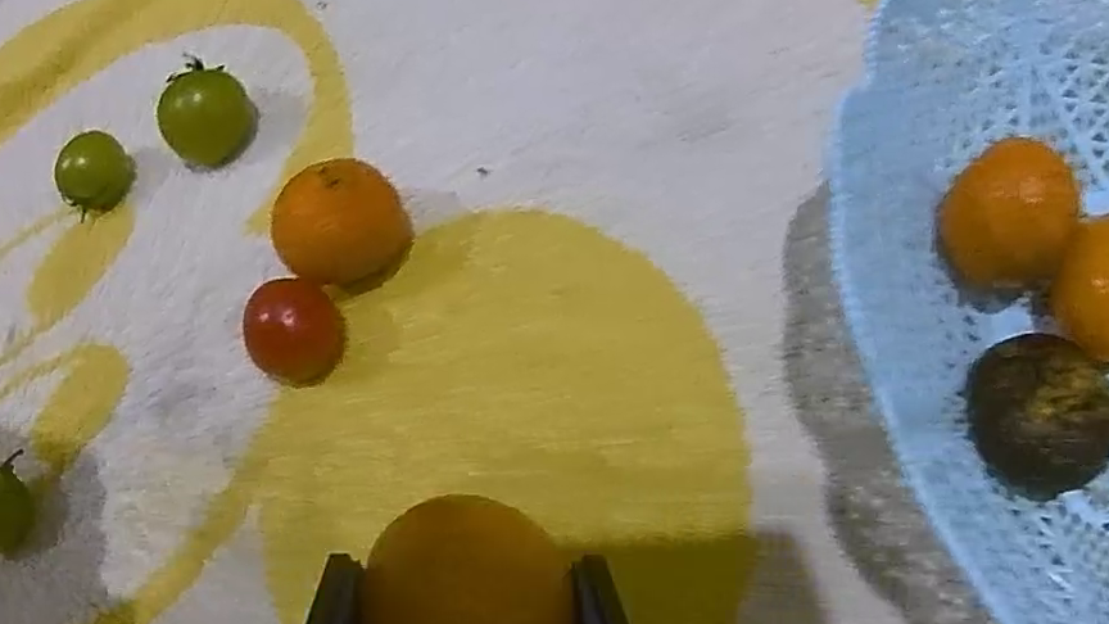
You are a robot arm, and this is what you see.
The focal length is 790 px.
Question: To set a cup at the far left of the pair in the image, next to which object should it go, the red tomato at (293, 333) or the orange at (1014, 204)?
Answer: the red tomato

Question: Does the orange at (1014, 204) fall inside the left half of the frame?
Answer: no

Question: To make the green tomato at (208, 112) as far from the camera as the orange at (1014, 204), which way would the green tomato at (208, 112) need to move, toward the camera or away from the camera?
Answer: toward the camera

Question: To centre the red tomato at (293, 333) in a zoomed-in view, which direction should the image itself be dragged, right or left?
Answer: right

